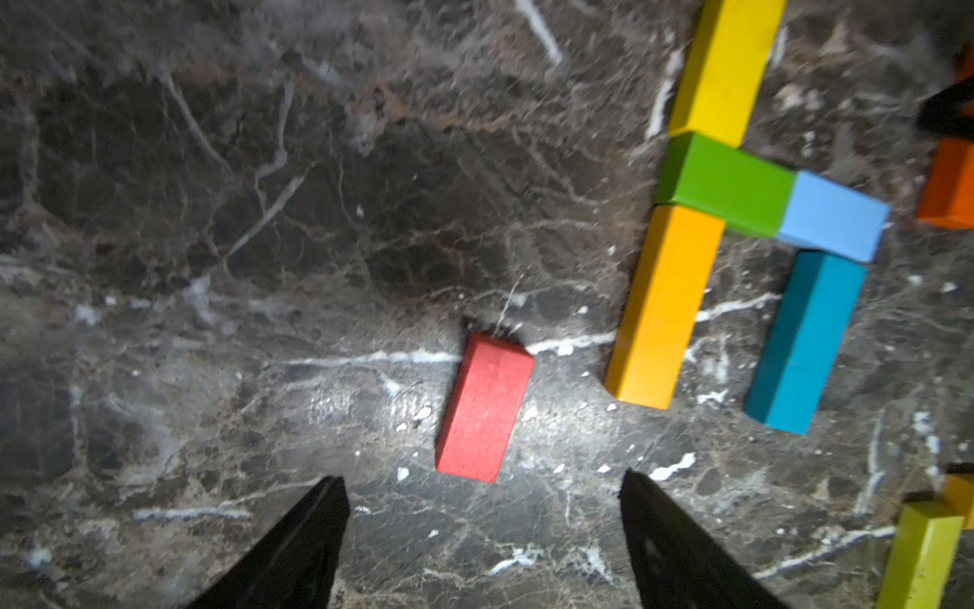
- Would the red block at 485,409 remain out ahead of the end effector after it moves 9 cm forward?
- No.
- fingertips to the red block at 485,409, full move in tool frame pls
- Right by 0.3 cm, then down by 2.6 cm, then forward by 5.5 cm.
